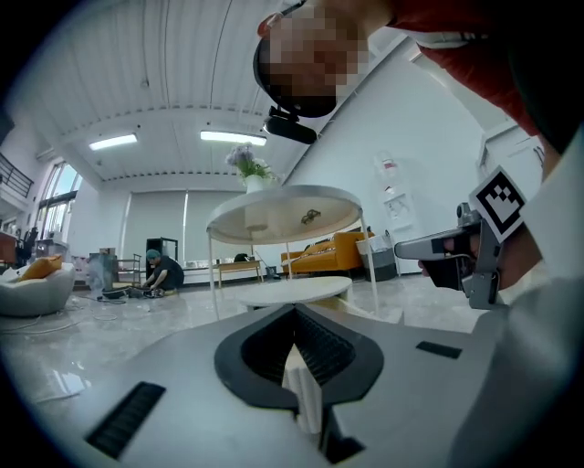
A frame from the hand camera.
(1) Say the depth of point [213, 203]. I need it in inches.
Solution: Point [213, 203] sits about 126.8 in away.
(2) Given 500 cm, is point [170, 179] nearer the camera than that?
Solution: Yep.
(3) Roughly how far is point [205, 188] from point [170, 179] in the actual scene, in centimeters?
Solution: It comes to 99.3 cm.
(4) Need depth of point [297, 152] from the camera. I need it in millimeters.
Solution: Around 2983 mm.
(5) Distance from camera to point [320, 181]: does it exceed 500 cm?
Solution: Nope.
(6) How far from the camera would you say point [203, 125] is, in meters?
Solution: Approximately 1.782 m.
